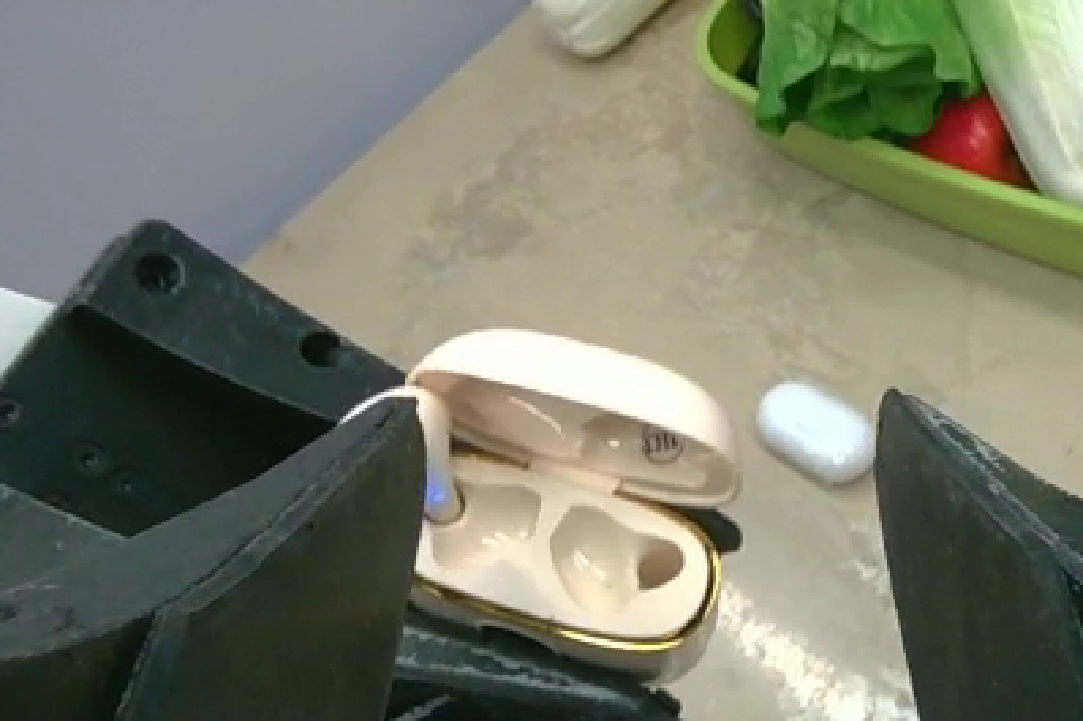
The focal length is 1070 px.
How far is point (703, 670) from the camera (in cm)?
50.8
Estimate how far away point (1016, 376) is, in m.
0.553
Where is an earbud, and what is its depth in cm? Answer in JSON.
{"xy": [444, 504], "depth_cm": 16.2}
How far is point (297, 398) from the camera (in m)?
0.188
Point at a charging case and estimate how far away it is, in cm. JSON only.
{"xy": [583, 442], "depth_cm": 16.5}
